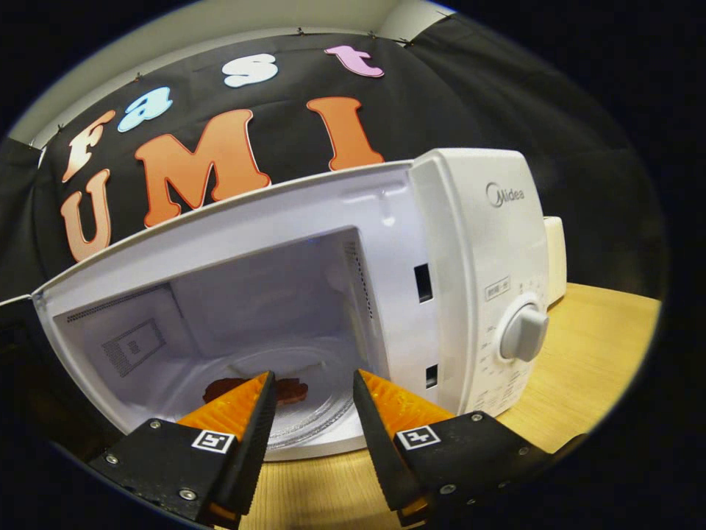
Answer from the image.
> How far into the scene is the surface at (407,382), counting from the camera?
5.2 inches
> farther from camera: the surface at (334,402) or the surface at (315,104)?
the surface at (315,104)
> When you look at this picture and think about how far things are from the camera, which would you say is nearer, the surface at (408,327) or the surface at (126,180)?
the surface at (408,327)
